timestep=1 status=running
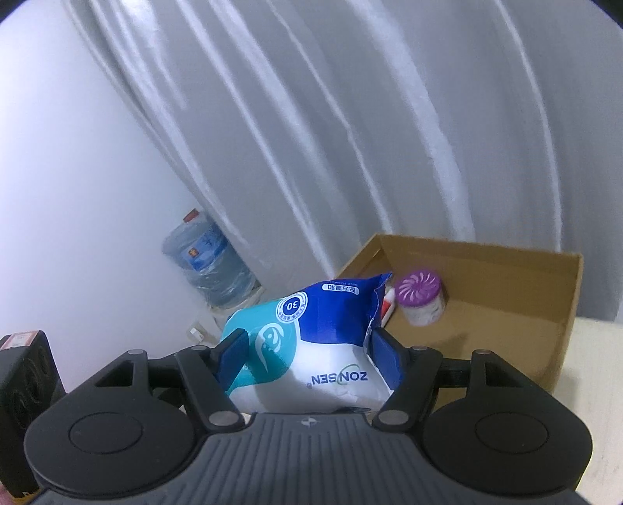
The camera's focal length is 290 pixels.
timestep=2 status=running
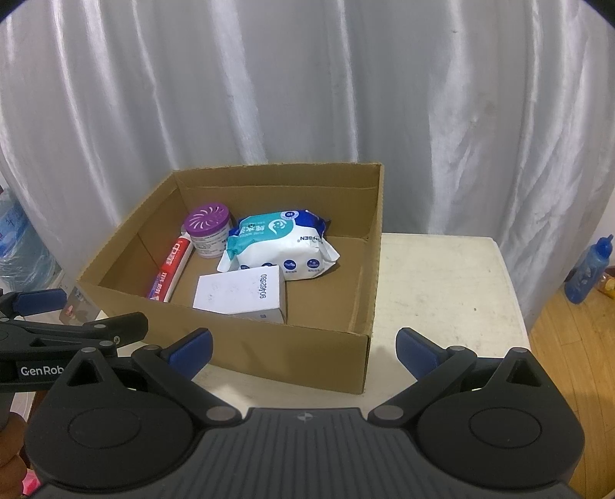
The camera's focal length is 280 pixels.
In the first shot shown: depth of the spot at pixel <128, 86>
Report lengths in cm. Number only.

75.7

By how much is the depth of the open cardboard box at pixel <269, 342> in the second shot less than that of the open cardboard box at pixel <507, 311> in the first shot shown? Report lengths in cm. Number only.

12.9

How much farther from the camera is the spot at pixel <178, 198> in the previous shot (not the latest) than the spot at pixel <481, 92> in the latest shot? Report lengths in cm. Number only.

77.5

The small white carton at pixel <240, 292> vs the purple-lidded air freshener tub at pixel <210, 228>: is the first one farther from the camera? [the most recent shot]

Nope.

